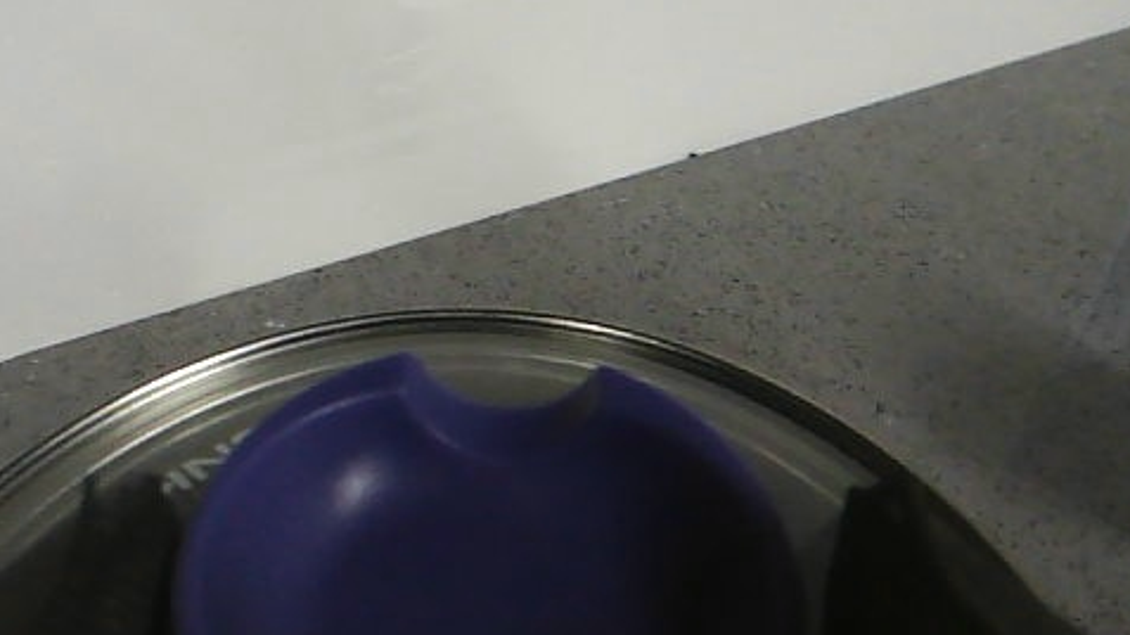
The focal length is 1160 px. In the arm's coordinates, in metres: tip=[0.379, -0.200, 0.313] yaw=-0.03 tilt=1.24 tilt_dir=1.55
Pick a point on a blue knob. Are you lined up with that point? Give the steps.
Blue knob: at (491, 610)
Going straight down, the gripper lands at: (509, 562)
Gap right in the picture ≈ -0.002 m
Gap up in the picture ≈ -0.009 m
Picture right, in the arm's axes = (cos(yaw), sin(yaw)) = (cos(-0.03), sin(-0.03)) = (1.000, -0.030)
Picture up, in the arm's axes = (-sin(yaw), cos(yaw)) = (0.030, 1.000)
Move = gap right × picture right + gap up × picture up = -0.002 × (1.000, -0.030) + (-0.009) × (0.030, 1.000) = (-0.002, -0.009) m
Goal = tip + move = (0.379, -0.200) + (-0.002, -0.009) = (0.377, -0.209) m
Length of the move = √((-0.002)² + (-0.009)²) = 0.009 m
Lined up (within 0.02 m)? 0.009 < 0.02, so yes
